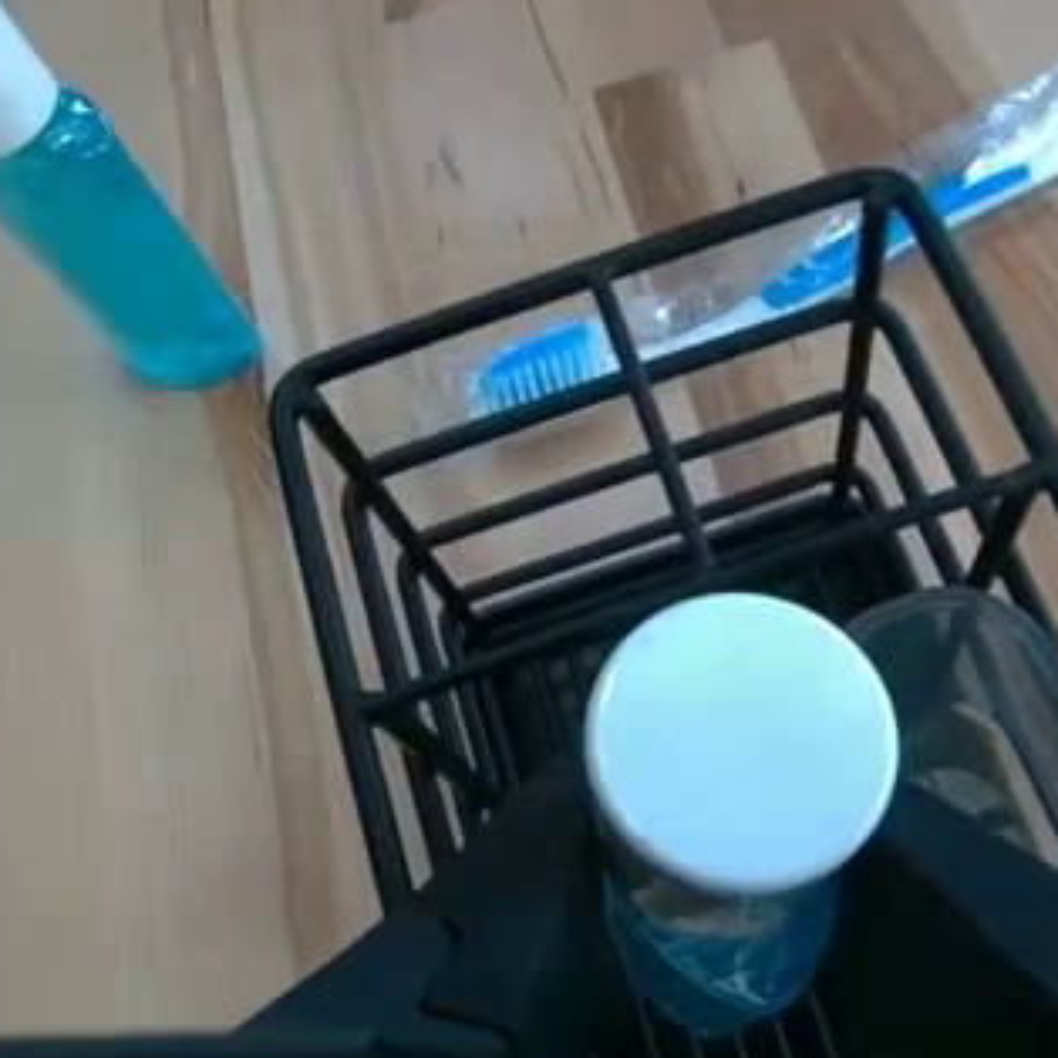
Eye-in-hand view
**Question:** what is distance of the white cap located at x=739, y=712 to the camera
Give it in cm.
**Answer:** 7.8 cm

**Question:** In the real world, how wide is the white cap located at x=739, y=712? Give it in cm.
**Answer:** 2.2 cm

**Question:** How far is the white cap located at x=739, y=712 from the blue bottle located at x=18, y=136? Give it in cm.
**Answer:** 16.4 cm

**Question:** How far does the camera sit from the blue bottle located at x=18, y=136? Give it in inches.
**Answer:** 6.8 in

